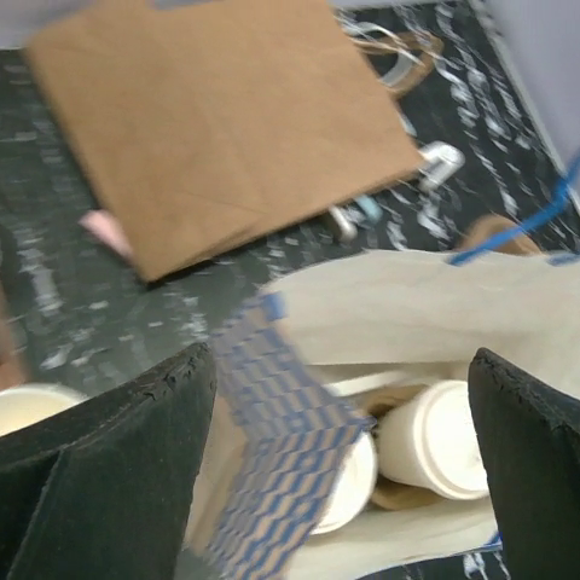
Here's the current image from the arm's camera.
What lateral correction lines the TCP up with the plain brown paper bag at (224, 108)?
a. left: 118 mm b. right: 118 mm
a. left: 118 mm
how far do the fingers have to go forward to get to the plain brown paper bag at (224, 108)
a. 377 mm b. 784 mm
a. 377 mm
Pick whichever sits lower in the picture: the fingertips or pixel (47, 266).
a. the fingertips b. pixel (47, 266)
a. the fingertips
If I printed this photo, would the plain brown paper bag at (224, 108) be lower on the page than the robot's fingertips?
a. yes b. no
b. no
